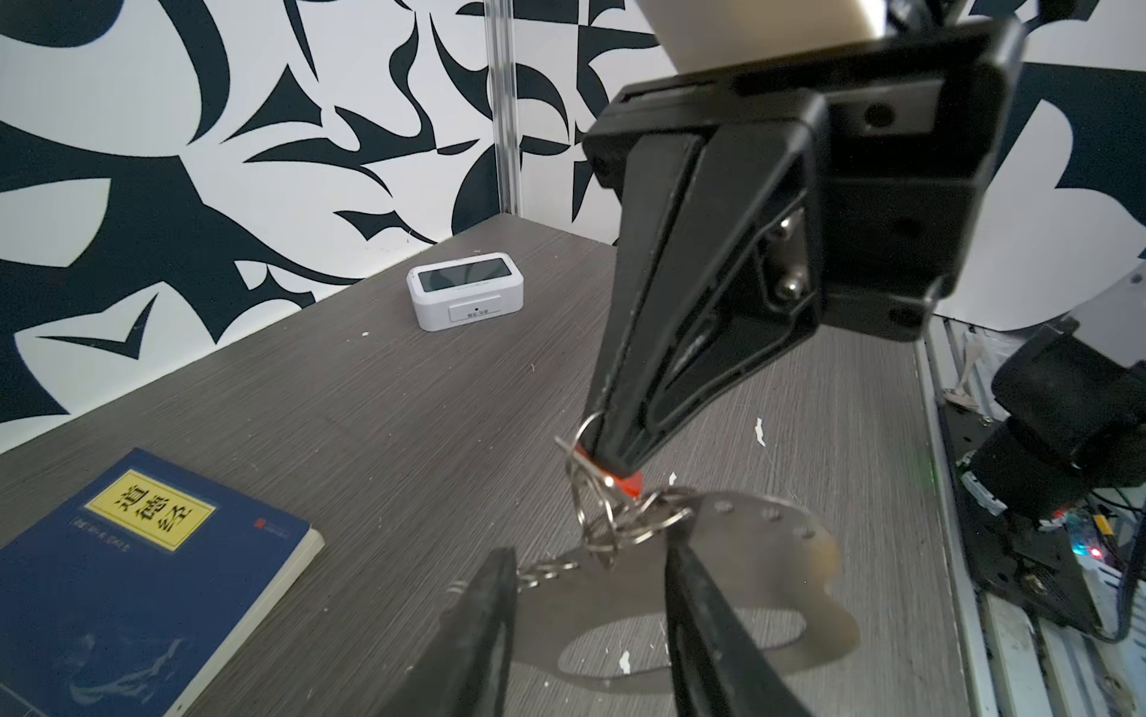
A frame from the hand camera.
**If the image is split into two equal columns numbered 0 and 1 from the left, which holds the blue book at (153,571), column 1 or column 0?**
column 0

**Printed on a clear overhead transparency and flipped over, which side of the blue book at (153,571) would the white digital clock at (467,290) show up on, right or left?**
left

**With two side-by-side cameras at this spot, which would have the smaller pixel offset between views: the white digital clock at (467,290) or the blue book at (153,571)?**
the white digital clock

